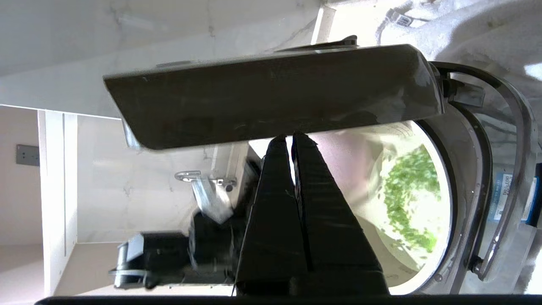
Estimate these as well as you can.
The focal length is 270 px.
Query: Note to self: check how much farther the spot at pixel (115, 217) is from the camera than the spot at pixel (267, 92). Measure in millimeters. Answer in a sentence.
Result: The additional distance from the camera to the spot at pixel (115, 217), beyond the spot at pixel (267, 92), is 1311 millimeters.
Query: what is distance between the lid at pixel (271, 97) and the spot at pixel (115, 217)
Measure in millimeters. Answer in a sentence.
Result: The actual distance between the lid at pixel (271, 97) and the spot at pixel (115, 217) is close to 1599 millimeters.
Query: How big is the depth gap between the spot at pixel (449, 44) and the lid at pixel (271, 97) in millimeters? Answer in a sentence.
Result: The depth of the spot at pixel (449, 44) exceeds that of the lid at pixel (271, 97) by 271 millimeters.
